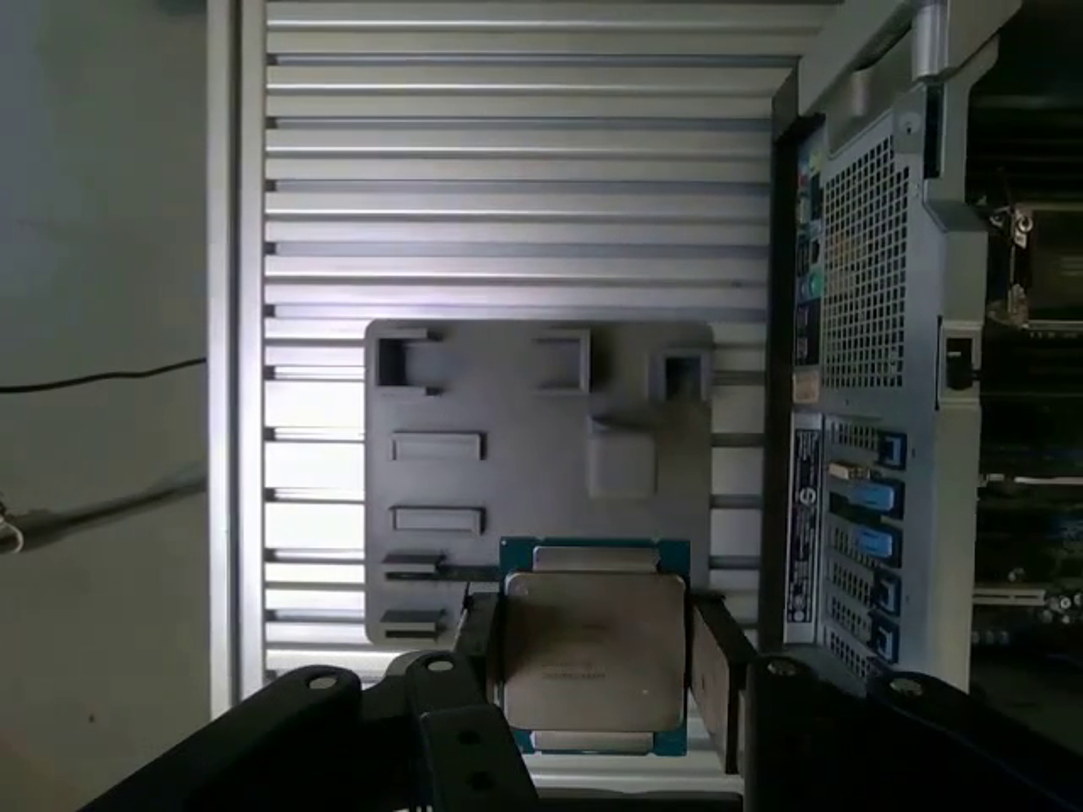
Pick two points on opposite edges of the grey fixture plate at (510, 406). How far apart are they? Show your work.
Real span ≈ 21.7 cm
Edge pixels: (366, 482), (709, 482)
Apparent span = 709 - 366 = 343 px
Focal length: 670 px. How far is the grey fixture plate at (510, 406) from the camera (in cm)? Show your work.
Depth = focal length * real span / apparent span = 670 * 21.7 / 343 = 42.4 cm
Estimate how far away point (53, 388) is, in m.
1.286
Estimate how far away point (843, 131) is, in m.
0.337
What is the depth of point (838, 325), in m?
0.341
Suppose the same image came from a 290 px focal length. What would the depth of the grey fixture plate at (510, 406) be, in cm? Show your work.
Depth = focal length * real span / apparent span = 290 * 21.7 / 343 = 18.3 cm
